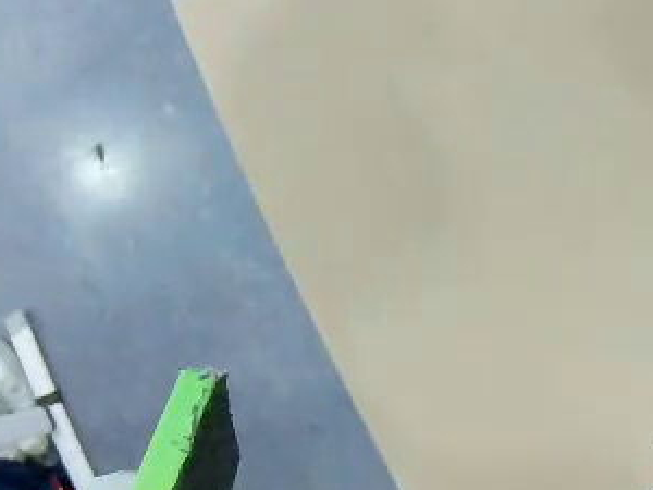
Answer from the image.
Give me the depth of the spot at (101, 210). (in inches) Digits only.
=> 68.8
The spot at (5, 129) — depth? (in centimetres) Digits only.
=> 182.1
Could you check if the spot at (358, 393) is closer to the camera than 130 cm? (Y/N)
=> Y
